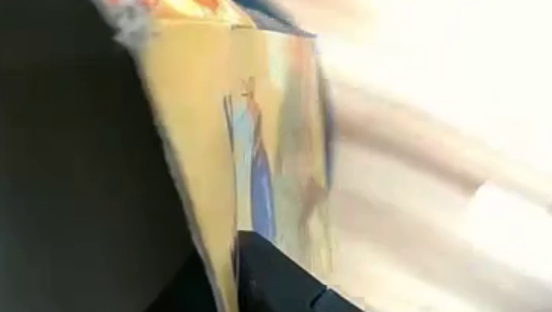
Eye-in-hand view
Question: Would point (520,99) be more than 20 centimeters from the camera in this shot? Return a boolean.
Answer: true

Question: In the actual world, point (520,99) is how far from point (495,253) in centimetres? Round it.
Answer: roughly 12 centimeters

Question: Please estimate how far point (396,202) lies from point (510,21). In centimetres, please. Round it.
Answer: roughly 17 centimeters

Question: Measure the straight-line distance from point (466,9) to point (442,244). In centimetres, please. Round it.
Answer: roughly 19 centimeters

